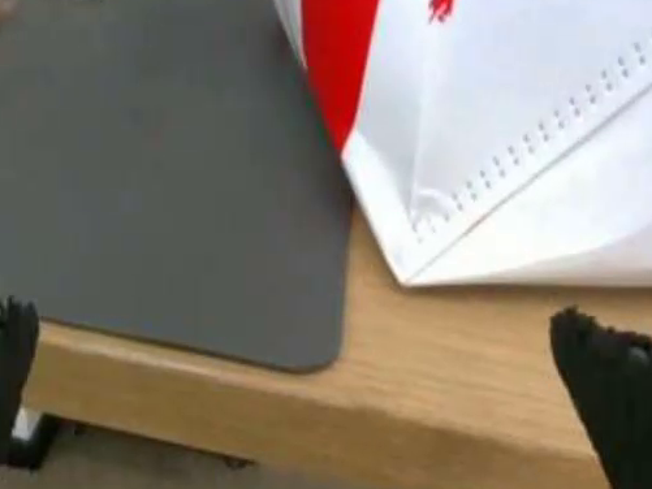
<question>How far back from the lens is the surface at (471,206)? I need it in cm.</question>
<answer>Depth: 22.4 cm.</answer>
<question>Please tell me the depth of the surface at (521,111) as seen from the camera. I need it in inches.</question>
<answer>That's 8.5 in.</answer>
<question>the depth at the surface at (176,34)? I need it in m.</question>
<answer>Close to 0.405 m.</answer>
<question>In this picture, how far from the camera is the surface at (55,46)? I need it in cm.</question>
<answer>Somewhere near 36.4 cm.</answer>
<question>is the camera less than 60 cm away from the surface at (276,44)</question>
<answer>yes</answer>
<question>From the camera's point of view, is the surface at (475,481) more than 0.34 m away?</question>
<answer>no</answer>
